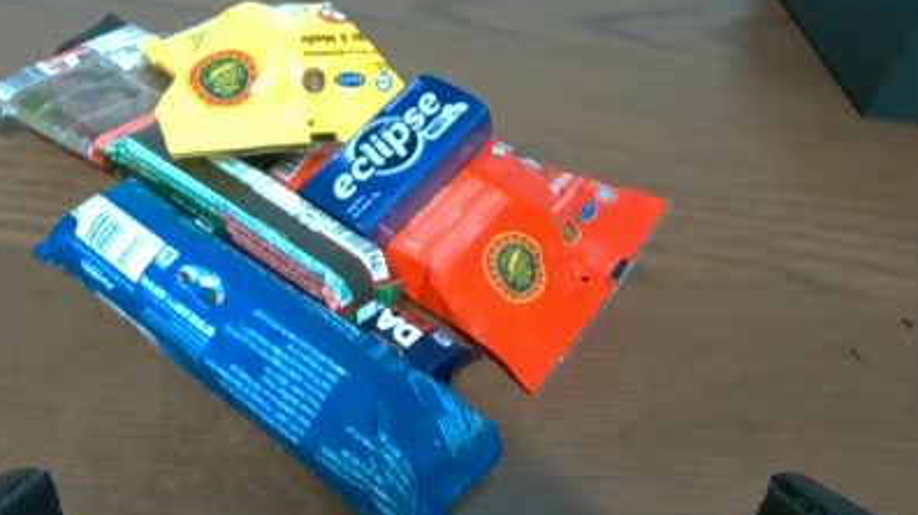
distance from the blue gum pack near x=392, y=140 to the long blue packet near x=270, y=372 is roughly 11.0 cm
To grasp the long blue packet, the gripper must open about 4.1 cm.
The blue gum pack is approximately 3.9 cm in width.
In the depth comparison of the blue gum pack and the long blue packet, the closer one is the long blue packet.
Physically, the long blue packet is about 16.5 cm in length.
